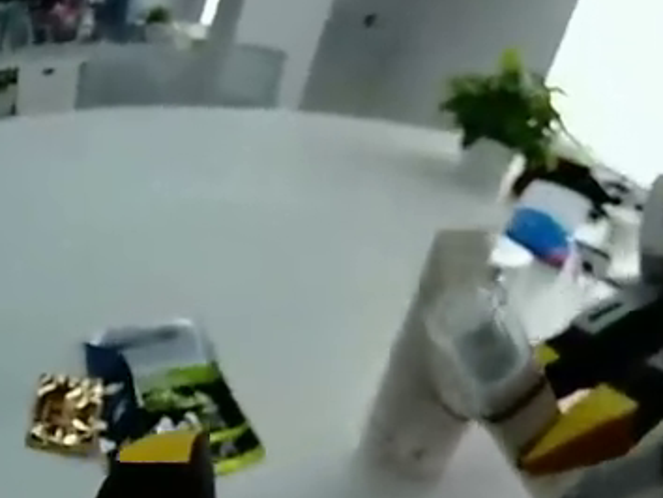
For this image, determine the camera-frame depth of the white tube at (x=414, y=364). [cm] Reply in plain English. That's 21.5 cm.
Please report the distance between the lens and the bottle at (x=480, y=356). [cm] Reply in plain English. Approximately 11.9 cm.
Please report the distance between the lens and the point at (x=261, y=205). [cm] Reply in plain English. Depth: 59.7 cm.
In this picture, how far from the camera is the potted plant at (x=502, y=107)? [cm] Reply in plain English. The potted plant at (x=502, y=107) sits about 90.8 cm away.
